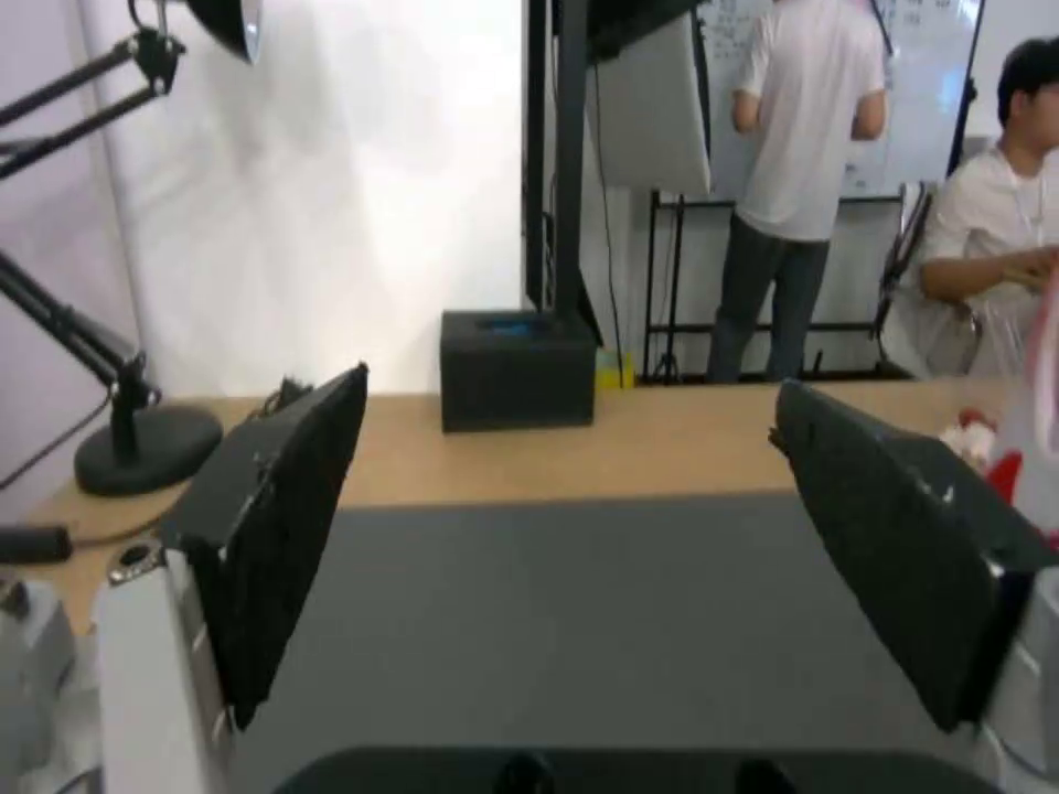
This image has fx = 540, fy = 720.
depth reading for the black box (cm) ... 68.0
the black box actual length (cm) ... 19.4
